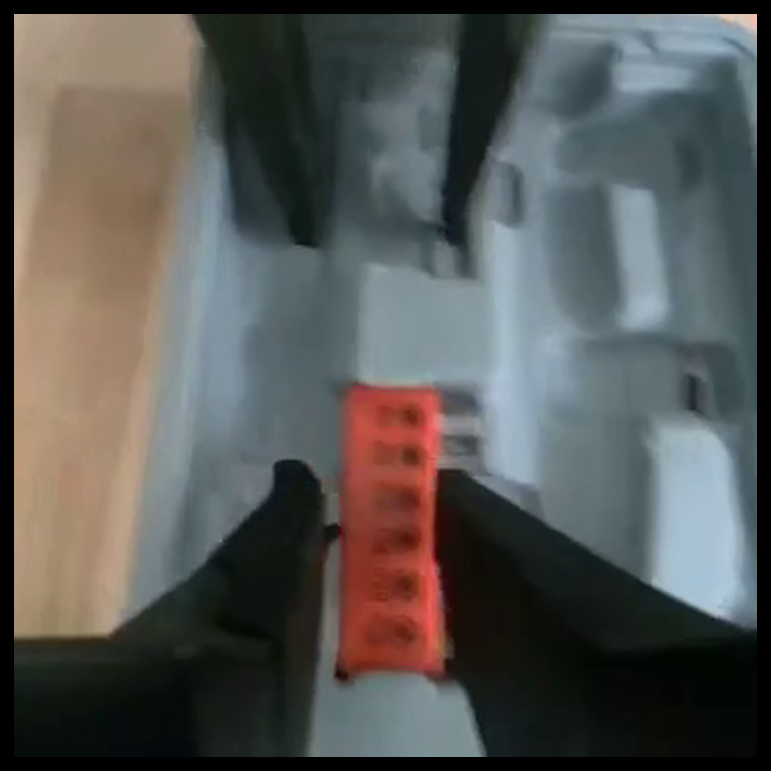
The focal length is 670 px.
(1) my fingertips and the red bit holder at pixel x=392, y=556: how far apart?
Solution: About 0.9 cm.
